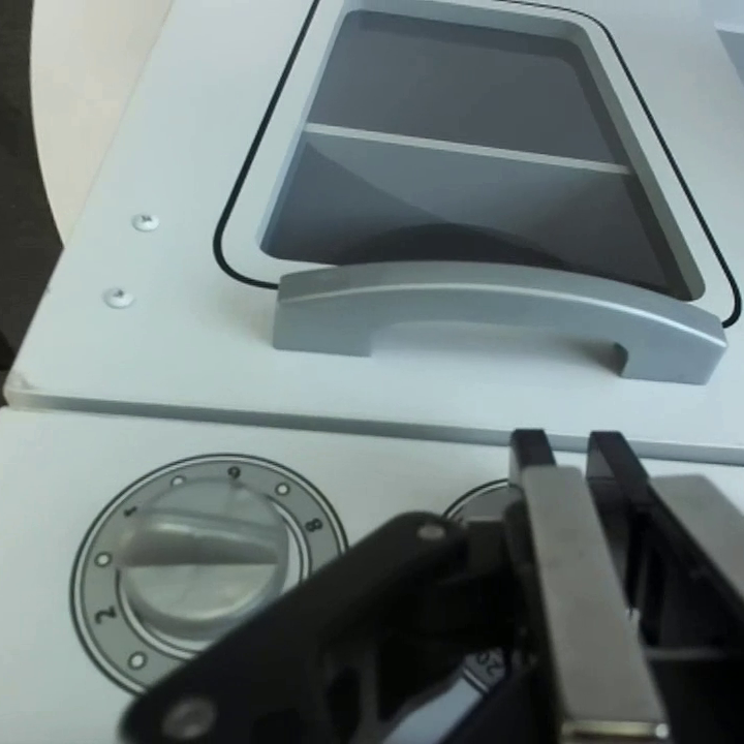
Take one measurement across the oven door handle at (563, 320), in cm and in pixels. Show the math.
Real size: about 12.0 cm
Edges: (278, 297), (724, 334)
Apparent size = sqrt((724 - 278)^2 + (334 - 297)^2) = 448 px
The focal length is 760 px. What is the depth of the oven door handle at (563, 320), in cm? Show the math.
Distance from the camera = focal length * real size / apparent size = 760 * 12.0 / 448 = 20.4 cm
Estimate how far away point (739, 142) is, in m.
0.306
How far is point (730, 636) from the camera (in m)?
0.102
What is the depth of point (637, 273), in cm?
28.3
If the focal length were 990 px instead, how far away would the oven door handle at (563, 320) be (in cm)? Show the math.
Distance from the camera = focal length * real size / apparent size = 990 * 12.0 / 448 = 26.5 cm
